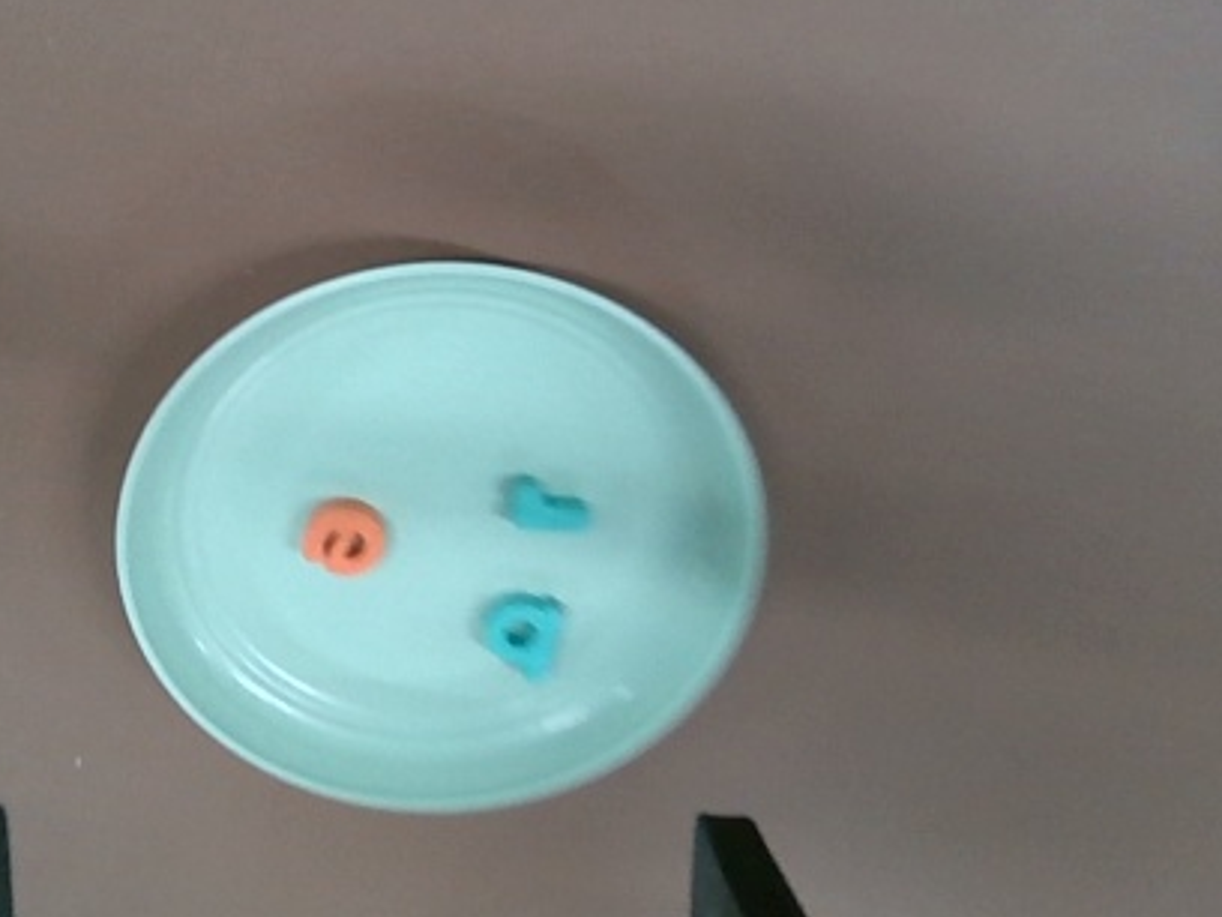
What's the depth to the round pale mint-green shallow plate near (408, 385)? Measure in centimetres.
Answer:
35.5 centimetres from the camera.
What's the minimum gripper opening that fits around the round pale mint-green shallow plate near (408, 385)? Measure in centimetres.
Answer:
Around 19.9 centimetres across.
